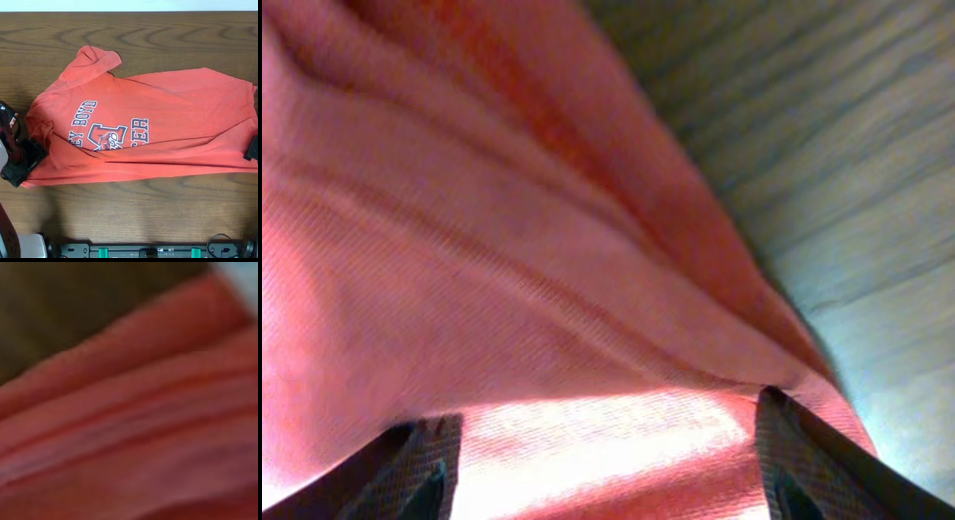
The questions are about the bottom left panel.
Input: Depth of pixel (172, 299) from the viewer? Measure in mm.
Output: 83 millimeters.
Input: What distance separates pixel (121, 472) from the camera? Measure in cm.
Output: 9.4 centimeters.
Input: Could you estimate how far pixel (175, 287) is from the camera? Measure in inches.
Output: Depth: 3.3 inches.
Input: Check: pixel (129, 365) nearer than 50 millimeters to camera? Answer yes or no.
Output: no
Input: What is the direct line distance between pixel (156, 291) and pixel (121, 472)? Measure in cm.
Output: That's roughly 3.5 centimeters.
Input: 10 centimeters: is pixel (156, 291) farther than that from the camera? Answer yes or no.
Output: no
